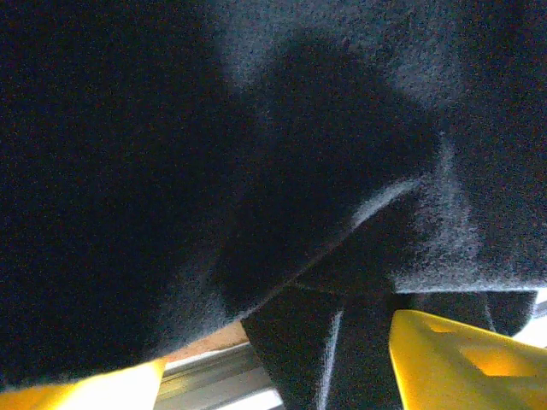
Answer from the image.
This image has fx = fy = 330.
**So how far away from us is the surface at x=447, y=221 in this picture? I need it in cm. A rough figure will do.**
Approximately 8 cm.

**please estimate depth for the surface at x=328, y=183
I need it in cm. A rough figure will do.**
Roughly 7 cm from the viewpoint.

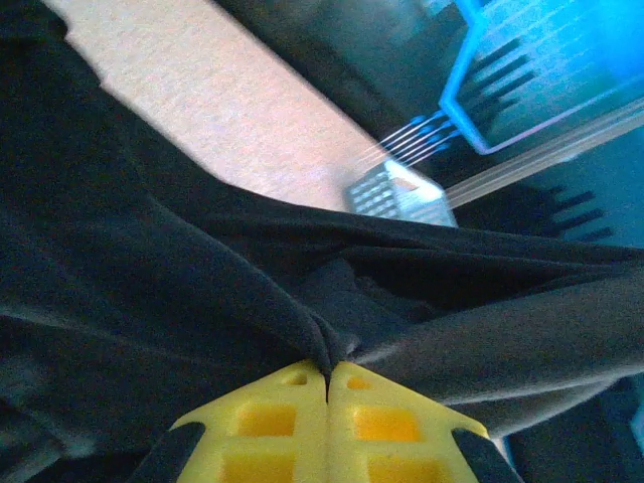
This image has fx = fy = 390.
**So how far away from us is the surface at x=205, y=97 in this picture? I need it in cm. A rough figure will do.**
Approximately 43 cm.

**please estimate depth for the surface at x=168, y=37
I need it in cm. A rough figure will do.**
Roughly 42 cm from the viewpoint.

